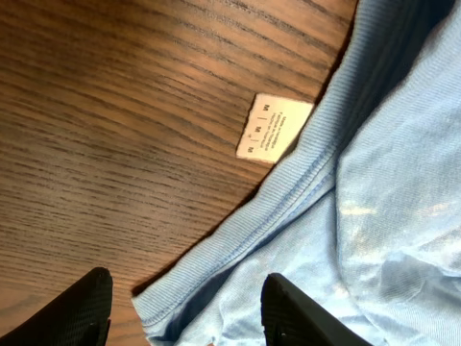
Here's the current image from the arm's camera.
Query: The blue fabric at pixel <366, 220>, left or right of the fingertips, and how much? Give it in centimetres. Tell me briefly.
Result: It comes to 8.6 cm to the right.
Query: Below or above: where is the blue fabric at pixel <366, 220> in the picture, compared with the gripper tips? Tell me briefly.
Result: The blue fabric at pixel <366, 220> appears above the gripper tips in the picture.
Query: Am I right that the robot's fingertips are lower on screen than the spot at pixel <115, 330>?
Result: No.
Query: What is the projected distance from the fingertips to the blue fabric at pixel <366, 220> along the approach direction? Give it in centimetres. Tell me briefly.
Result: About 5.4 cm along the axis.
